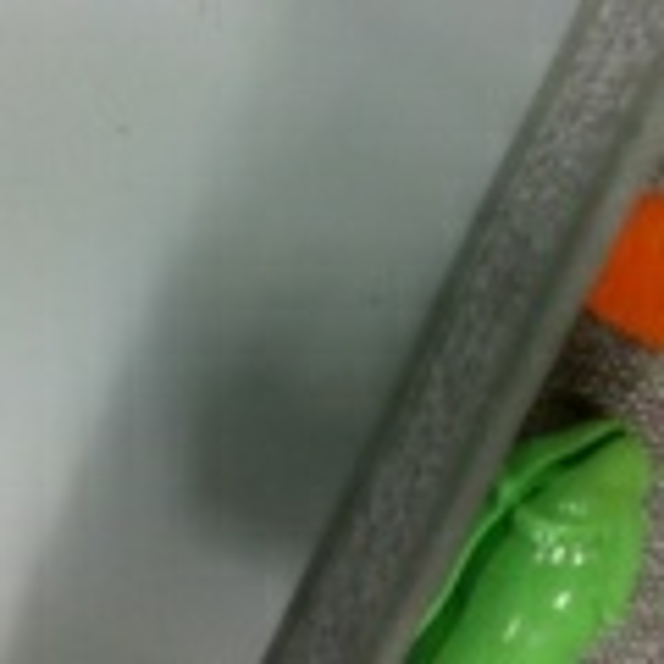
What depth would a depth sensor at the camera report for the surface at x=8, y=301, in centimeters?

22.8 cm

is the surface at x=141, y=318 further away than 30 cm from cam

no

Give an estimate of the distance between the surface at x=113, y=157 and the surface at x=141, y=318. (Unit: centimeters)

4.3 cm

